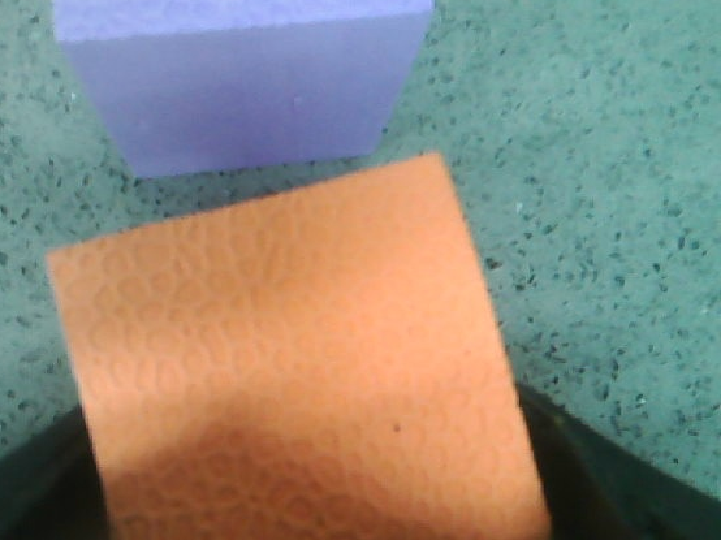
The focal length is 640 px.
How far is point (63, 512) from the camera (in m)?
0.082
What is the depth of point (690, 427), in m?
0.151
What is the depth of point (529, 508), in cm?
8.4
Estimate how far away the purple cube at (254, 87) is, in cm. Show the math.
Physical size ≈ 5.9 cm
Edges: (85, 87), (401, 87)
Size in pixels = 401 − 85 = 316 px
Depth = focal length × physical size / size in pixels = 640 × 5.9 / 316 = 11.9 cm
